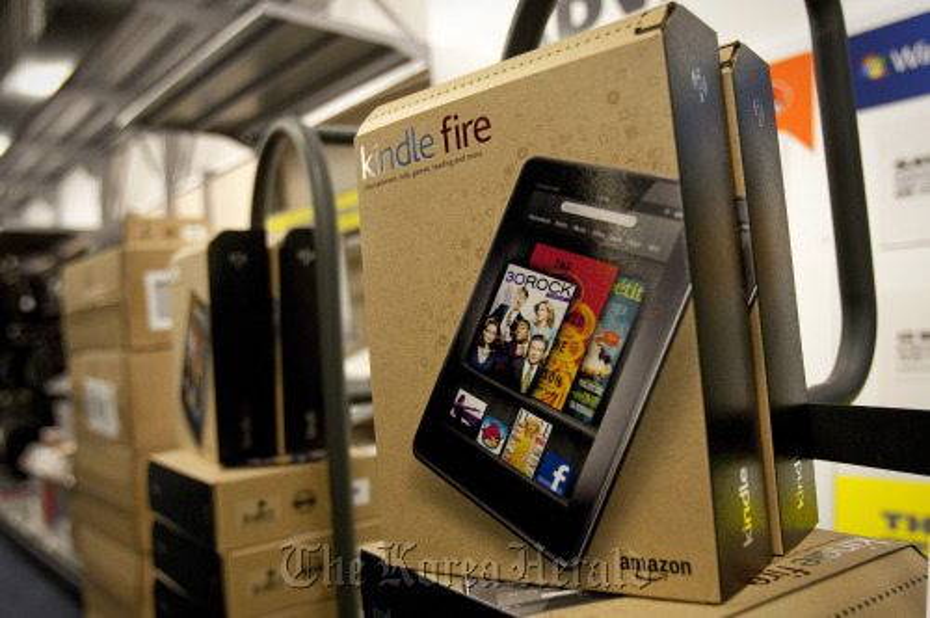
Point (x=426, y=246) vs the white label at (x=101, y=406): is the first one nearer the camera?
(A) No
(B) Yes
B
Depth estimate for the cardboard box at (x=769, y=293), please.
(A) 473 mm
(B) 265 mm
A
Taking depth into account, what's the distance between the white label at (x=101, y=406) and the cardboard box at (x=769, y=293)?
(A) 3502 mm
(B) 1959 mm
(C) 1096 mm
C
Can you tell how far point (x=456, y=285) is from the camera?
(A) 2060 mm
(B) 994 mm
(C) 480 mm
C
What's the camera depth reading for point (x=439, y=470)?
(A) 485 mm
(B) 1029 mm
A
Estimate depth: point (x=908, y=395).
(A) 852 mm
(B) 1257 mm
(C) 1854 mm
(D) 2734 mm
A
